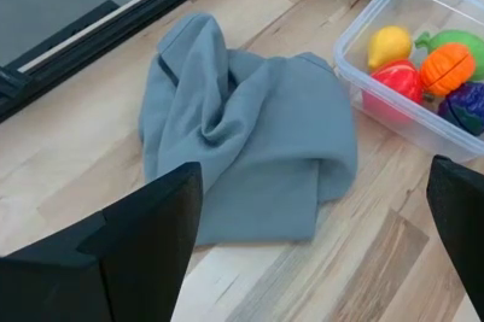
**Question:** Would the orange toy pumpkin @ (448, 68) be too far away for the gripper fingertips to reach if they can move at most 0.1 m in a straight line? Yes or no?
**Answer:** Yes

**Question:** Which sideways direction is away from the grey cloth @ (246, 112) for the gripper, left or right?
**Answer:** Right

